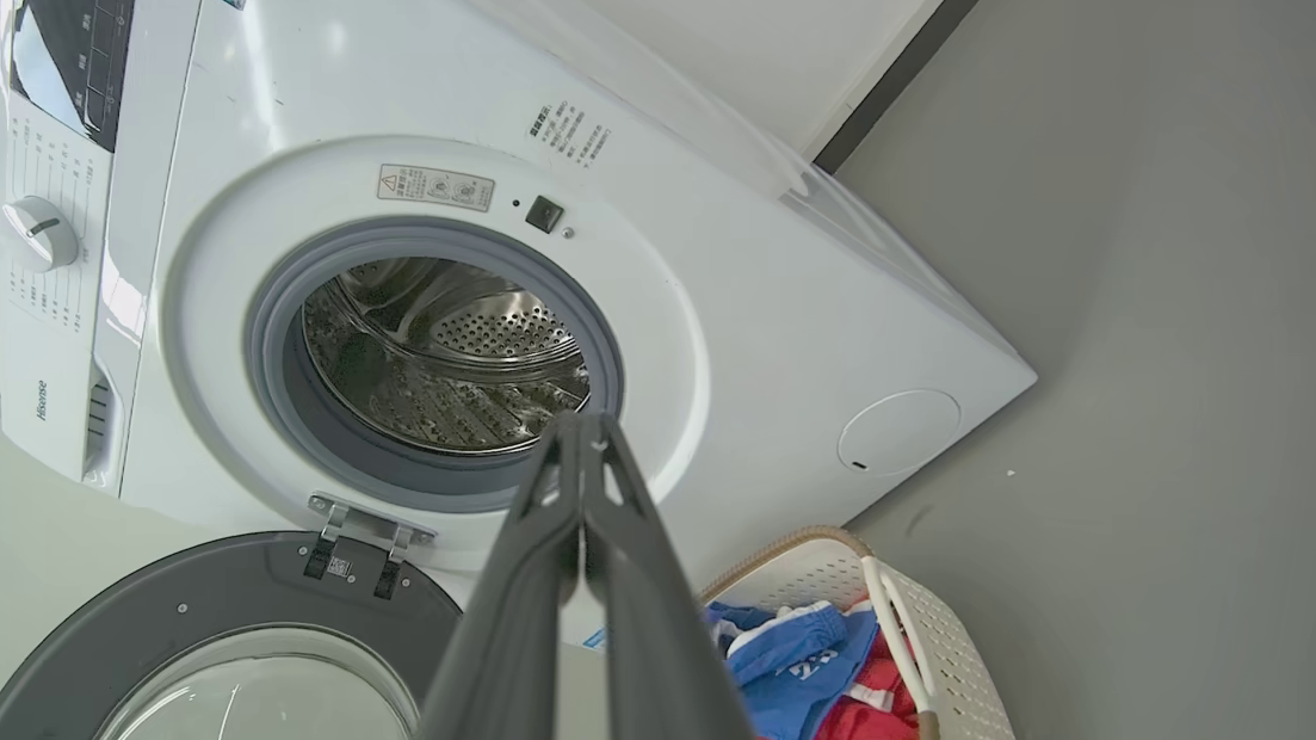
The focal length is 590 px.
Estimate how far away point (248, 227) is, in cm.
43.8
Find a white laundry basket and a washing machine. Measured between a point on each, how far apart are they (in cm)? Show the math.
White laundry basket: at (819, 565), depth ≈ 55.4 cm
Washing machine: at (400, 227), depth ≈ 44.2 cm
Difference in the image plane ≈ 45.9 cm
Depth difference = 55.4 − 44.2 = 11.2 cm
Total distance = √(difference in the image plane² + depth difference²) = √(45.9² + 11.2²) = 47.2 cm
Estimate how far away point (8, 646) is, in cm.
102.9
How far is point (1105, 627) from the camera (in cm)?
43.0
